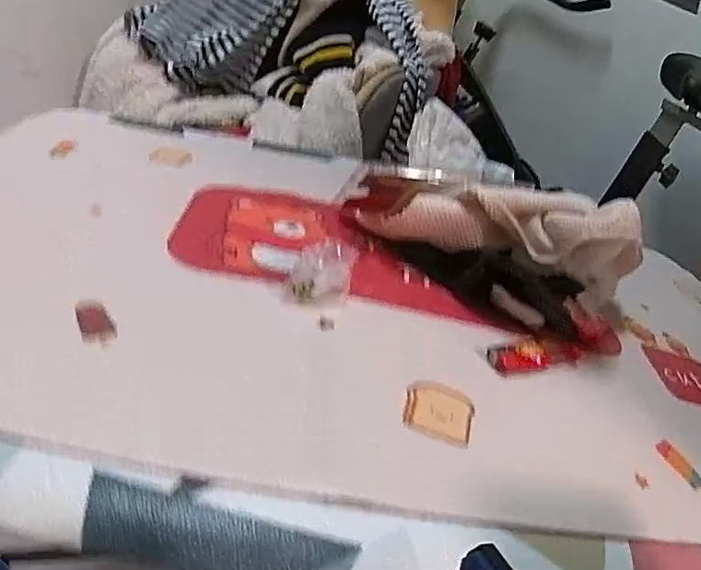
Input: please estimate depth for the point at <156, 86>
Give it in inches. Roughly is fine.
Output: ~37 in
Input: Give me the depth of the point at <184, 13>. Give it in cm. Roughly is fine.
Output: ~94 cm
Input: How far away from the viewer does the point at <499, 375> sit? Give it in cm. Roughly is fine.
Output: ~36 cm
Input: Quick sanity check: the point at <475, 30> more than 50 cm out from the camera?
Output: yes
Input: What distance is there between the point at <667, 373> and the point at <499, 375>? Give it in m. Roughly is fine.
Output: ~0.20 m
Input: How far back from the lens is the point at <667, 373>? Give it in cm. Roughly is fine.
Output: ~44 cm
